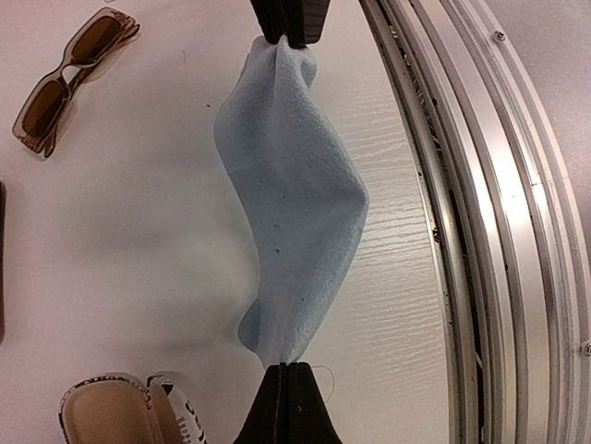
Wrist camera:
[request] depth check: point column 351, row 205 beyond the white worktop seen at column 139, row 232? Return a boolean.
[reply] False
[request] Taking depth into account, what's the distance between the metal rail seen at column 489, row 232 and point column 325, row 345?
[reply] 11.9 cm.
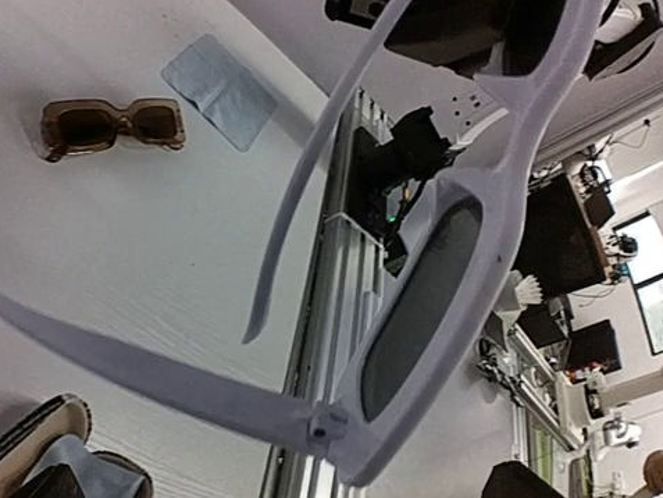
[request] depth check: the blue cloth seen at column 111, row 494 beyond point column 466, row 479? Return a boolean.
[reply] False
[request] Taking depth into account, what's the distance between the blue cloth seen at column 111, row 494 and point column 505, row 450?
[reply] 70.0 cm.
